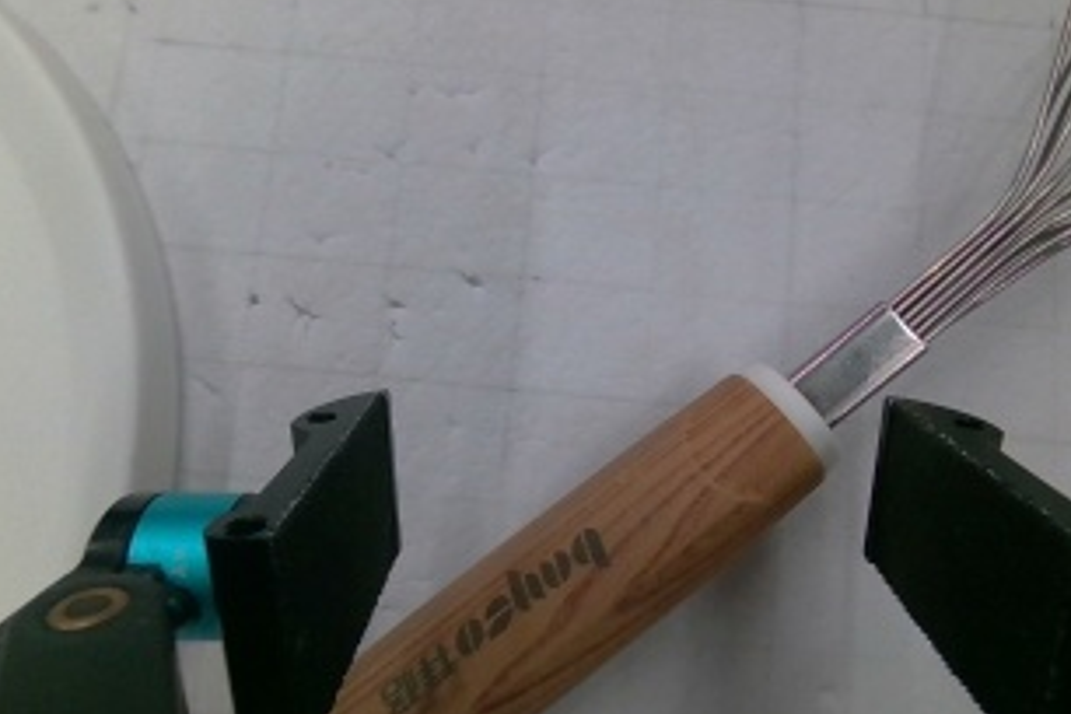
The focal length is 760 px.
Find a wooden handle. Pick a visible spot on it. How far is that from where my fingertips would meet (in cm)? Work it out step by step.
Where the fingertips would meet: at (625, 456), depth ≈ 11.4 cm
Wooden handle: at (516, 631), depth ≈ 10.9 cm
Forward = object depth - fingertip depth = 10.9 - 11.4 = -0.5 cm
Right of the fingertips ≈ -1.6 cm
Down from the fingertips ≈ 2.5 cm
Straight-line distance = √(forward² + right² + down²) = √((-0.5)² + (-1.6)² + 2.5²) = 3.0 cm
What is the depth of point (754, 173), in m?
0.139
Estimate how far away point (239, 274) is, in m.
0.135
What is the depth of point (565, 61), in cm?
14.1
